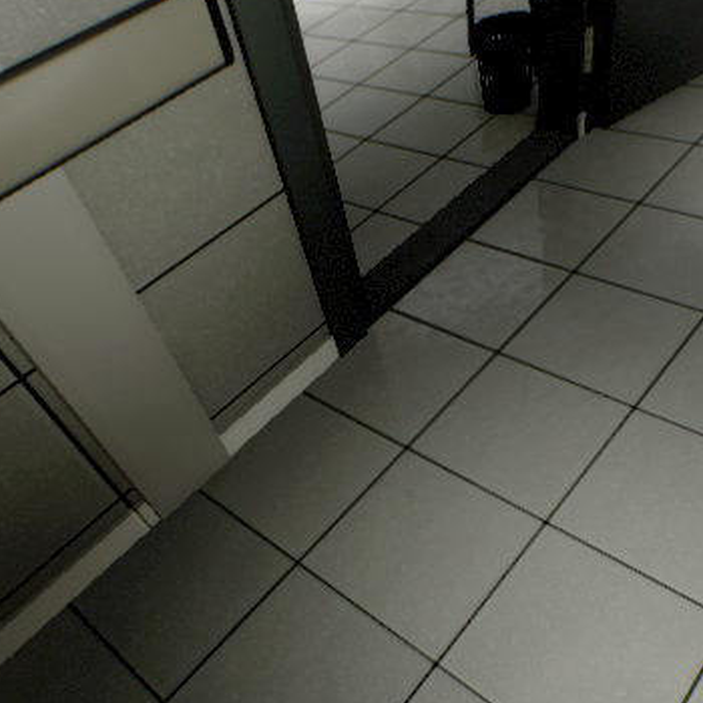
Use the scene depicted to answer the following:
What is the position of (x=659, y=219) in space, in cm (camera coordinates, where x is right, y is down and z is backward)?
(121, -49, -259)

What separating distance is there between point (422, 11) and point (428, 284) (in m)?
3.01

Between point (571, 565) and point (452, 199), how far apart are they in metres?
1.83

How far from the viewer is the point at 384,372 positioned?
7.48 ft

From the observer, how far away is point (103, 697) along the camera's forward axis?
5.21 feet

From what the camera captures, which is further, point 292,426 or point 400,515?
point 292,426

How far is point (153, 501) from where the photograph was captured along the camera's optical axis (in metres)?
1.94

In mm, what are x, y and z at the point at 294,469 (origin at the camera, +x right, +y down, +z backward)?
(-181, 385, -2037)

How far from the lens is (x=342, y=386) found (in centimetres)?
227

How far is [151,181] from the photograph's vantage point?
1.69 metres

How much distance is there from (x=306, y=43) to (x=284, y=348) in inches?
132

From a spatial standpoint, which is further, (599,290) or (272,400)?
(599,290)

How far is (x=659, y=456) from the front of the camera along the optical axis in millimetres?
1775

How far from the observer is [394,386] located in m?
2.22

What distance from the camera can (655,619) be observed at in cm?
143

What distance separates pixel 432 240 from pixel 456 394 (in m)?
0.87

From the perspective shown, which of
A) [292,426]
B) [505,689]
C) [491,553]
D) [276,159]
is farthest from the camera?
[292,426]

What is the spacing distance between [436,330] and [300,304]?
53 centimetres

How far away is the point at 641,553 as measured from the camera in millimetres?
1566

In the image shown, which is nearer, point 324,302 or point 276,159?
point 276,159

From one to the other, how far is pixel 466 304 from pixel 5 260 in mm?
1537

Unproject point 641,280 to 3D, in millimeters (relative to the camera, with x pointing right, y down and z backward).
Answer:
(1053, -242, -2352)

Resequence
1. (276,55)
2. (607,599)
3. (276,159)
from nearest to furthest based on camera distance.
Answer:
(607,599) < (276,55) < (276,159)
